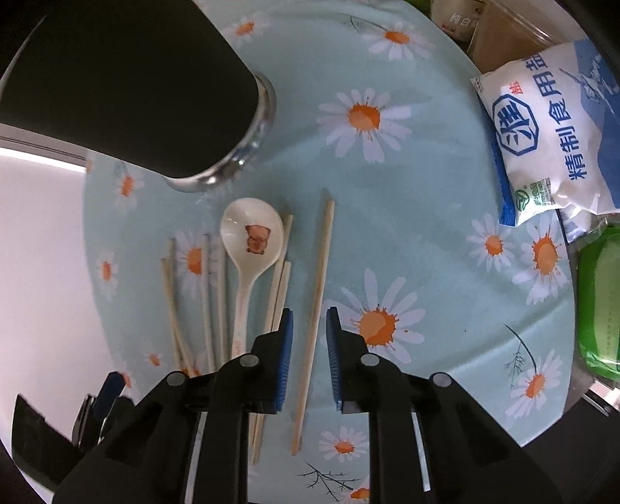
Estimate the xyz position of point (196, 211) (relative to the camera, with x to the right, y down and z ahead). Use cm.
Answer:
(-8.3, -3.4, 16.4)

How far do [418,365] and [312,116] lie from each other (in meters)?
0.177

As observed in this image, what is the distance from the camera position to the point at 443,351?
0.404 feet

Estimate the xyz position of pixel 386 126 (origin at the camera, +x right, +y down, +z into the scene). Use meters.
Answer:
(0.051, -0.084, 0.130)

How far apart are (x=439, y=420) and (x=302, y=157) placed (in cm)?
15.2

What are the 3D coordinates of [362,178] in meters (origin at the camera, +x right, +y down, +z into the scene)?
(0.033, -0.047, 0.135)

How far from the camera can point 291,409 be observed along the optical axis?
0.147 metres

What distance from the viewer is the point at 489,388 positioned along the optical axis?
0.369 feet

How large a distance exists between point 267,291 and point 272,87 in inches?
6.03

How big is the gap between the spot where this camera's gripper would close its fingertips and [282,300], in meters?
0.025

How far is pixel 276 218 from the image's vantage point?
13.0 cm

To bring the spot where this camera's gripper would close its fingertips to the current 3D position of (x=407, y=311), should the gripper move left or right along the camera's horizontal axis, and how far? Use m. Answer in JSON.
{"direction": "right", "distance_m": 0.058}

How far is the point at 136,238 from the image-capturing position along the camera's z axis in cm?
18.3

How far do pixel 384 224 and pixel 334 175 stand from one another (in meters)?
0.042

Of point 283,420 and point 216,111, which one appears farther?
point 283,420

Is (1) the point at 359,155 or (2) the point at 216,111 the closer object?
(2) the point at 216,111

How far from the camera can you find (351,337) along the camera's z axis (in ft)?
0.305

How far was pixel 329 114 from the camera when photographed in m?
0.139

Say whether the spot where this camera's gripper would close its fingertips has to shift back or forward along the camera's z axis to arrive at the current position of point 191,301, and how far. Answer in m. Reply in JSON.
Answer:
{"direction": "forward", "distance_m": 0.036}

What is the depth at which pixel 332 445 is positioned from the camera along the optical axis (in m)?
0.140

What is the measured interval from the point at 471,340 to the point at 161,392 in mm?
164

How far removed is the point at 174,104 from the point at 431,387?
16.1cm

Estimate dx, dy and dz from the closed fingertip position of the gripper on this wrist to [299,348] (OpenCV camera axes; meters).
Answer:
(-0.006, 0.022, 0.016)

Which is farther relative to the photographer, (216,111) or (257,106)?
(257,106)

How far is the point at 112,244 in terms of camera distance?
0.637 ft
